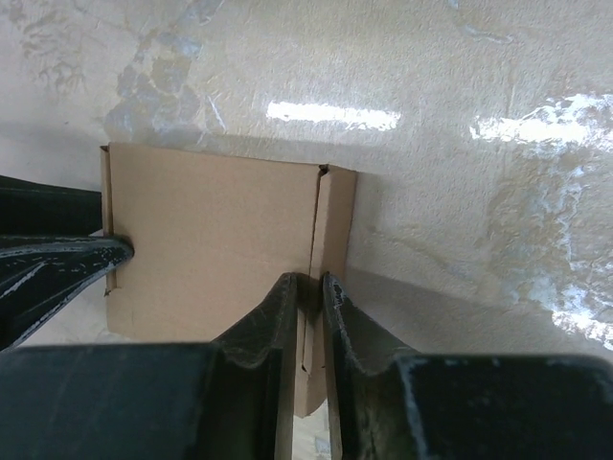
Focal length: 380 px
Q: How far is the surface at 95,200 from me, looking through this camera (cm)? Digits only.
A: 20.7
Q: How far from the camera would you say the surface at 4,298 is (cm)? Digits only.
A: 17.0
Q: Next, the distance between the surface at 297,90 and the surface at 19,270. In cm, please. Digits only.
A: 14.8
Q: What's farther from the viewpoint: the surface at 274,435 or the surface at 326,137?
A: surface at 326,137
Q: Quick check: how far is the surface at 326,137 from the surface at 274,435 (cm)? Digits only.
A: 12.3
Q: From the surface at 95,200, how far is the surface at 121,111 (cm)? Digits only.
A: 5.7
